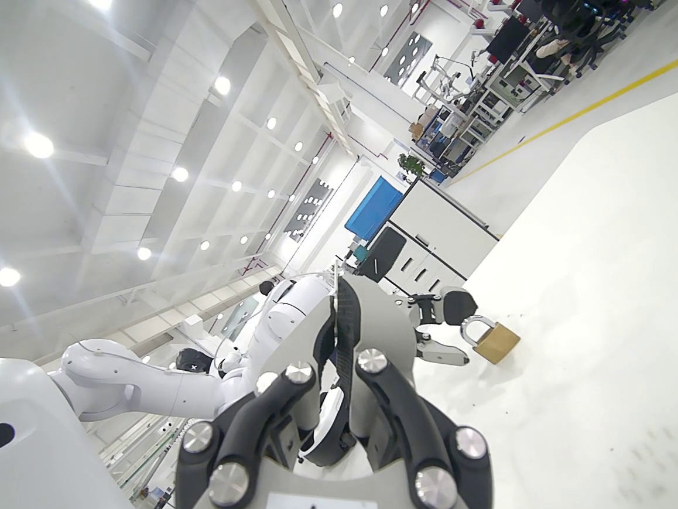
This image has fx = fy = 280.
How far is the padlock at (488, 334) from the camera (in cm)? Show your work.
Real size ≈ 4.2 cm
Opposite edges: (476, 352), (497, 322)
Apparent size = √((497 - 476)² + (352 - 322)²) = 37 px
Distance from the camera = focal length × real size / apparent size = 280 × 4.2 / 37 = 31.8 cm
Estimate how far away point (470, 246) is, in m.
2.32
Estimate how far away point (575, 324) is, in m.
0.27
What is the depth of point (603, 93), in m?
2.37
